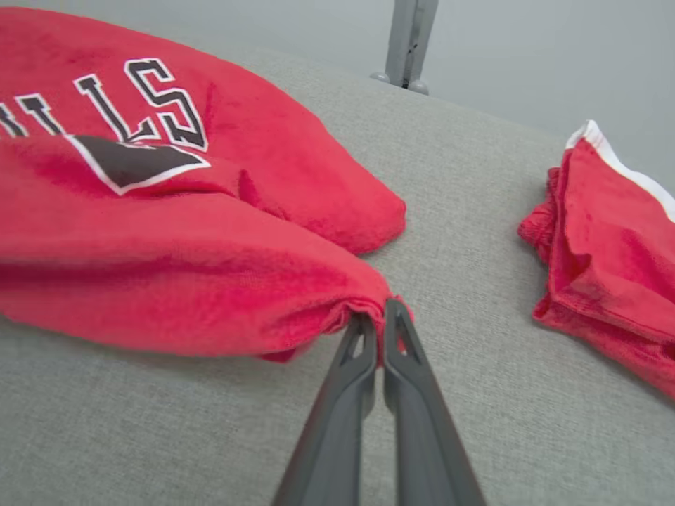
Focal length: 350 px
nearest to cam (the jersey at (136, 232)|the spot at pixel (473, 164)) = The jersey at (136, 232)
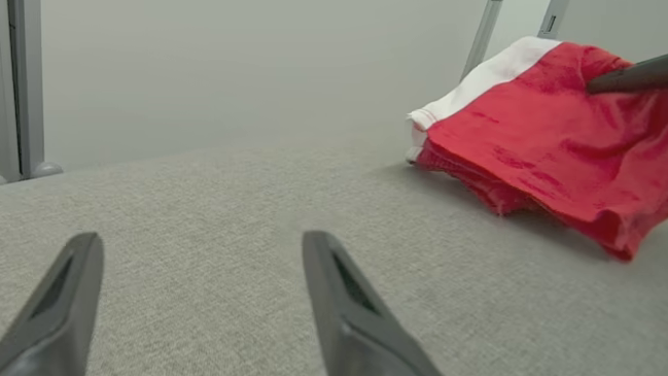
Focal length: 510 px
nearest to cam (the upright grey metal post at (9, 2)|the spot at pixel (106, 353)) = The spot at pixel (106, 353)
